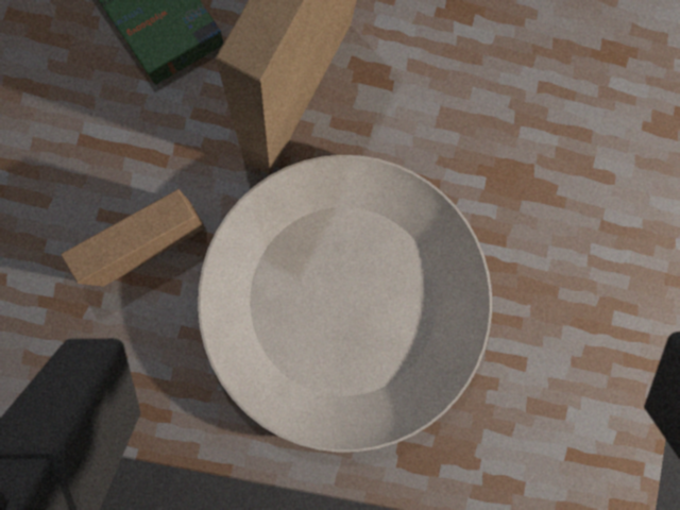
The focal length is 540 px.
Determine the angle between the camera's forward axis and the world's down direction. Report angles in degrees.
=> 8 deg
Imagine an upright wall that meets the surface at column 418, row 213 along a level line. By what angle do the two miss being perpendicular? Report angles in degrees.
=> 36 deg
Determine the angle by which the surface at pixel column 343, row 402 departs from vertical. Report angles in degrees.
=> 57 deg
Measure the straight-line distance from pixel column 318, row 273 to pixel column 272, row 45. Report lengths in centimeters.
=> 21 cm
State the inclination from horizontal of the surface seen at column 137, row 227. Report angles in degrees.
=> 0 deg
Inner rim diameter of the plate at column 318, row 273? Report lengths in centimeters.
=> 22 cm
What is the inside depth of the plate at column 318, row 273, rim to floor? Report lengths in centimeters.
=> 3 cm
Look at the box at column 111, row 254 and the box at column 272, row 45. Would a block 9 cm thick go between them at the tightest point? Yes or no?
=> no
